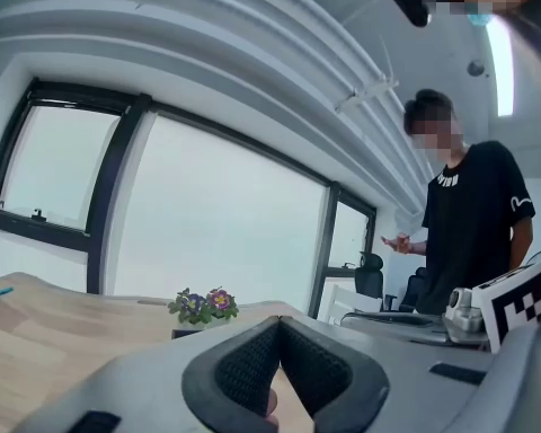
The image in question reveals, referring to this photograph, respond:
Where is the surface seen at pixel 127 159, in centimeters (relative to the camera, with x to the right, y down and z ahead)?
(-81.7, -34.7, 80.5)

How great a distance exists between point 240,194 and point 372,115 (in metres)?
1.053

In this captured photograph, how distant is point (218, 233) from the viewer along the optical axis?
1092mm

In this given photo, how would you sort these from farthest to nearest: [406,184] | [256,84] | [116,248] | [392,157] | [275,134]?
1. [406,184]
2. [392,157]
3. [275,134]
4. [256,84]
5. [116,248]

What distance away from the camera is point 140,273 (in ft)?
2.716

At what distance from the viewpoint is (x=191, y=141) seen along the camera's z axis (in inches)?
40.44

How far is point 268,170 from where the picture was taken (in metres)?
1.321

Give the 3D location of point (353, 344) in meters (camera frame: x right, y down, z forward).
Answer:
(0.036, 0.055, 0.057)

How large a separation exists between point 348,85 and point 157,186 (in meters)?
1.267

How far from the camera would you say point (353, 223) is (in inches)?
73.30

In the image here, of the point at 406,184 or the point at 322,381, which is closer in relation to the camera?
the point at 322,381

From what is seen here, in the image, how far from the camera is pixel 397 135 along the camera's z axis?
108.6 cm

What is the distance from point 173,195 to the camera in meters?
0.961

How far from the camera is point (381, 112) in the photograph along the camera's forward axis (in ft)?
3.096

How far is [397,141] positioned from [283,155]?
945 millimetres

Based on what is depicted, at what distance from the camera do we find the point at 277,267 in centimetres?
132.0

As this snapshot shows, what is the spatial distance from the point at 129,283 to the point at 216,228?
2.124 feet

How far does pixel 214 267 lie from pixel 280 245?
0.539 metres

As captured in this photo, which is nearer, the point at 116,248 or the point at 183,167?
the point at 116,248

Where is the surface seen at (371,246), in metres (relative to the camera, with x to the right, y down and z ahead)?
(1.300, 0.365, 1.963)

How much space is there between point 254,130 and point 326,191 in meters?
0.912

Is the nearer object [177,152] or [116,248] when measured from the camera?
[116,248]

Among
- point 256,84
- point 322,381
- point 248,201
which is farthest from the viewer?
point 248,201
